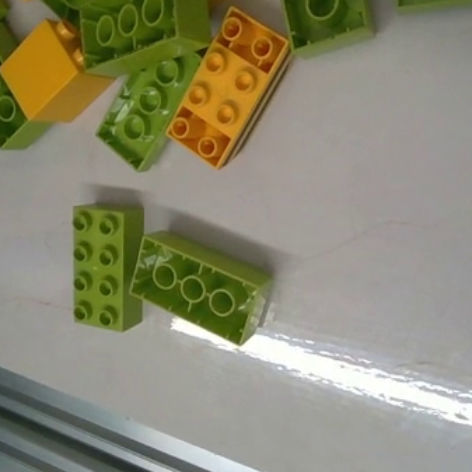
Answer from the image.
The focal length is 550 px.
> The orange-yellow brick at column 248, row 58: how wide, in millimeters? Leave out the unit.
33
> Sanity check: how long is the orange-yellow brick at column 248, row 58 really, in millimeters? Leave out the unit.
61
> Check the length of the green lego at column 213, row 292. (in millimeters) Leave out the unit.
67
